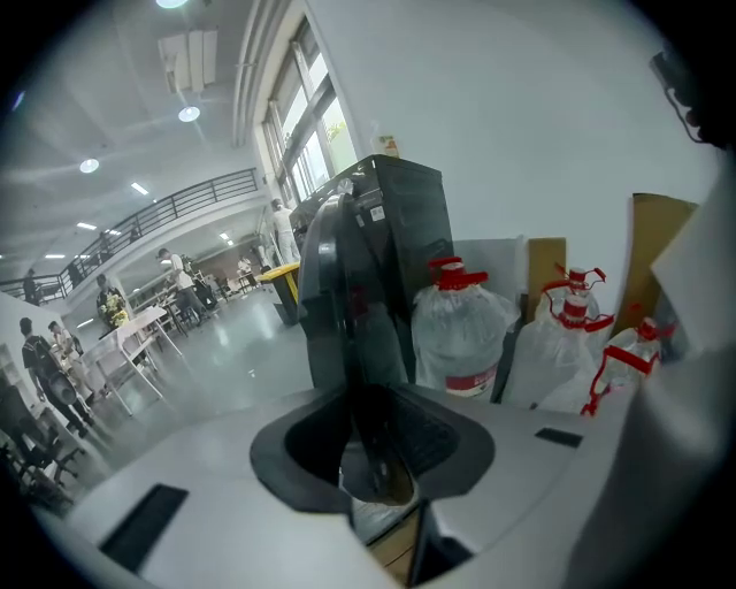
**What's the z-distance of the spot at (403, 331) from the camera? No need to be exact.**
57 centimeters

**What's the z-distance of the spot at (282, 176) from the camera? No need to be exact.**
352 centimeters

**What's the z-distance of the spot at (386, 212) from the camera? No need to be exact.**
42 centimeters

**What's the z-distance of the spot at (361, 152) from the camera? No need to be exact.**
125 centimeters

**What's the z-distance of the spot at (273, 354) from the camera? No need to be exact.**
131 centimeters

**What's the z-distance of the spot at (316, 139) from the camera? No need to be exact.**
201 centimeters

